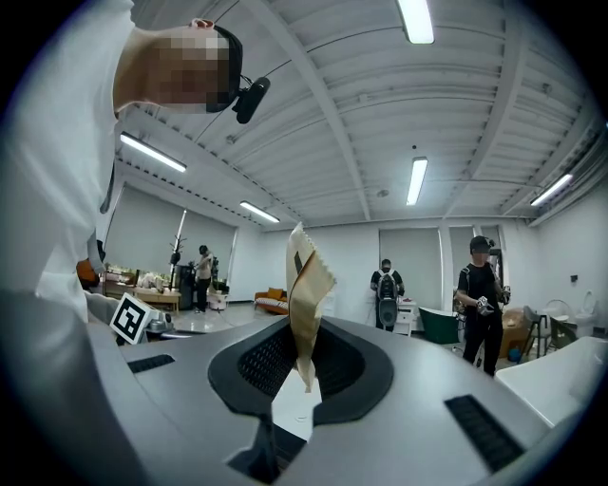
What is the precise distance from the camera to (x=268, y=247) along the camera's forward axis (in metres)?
5.162

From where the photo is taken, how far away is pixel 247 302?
185.05 inches

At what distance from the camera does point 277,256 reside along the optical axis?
4.859m

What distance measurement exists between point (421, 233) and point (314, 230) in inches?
117.07

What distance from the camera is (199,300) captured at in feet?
9.473

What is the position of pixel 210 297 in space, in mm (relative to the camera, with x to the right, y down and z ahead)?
(-2576, 1453, 3363)

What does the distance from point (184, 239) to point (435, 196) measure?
5911 mm

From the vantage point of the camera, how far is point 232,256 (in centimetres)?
438.2

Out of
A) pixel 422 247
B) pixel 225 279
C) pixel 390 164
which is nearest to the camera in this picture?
pixel 390 164

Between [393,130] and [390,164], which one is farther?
[390,164]

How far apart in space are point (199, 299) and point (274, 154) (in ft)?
11.630

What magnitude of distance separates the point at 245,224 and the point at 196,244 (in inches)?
70.08

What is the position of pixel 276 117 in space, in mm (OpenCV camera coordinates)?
(-330, -1500, 1342)

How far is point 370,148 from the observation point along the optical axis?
1.650 m

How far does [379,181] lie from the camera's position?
2296 millimetres

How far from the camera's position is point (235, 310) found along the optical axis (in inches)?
142.04
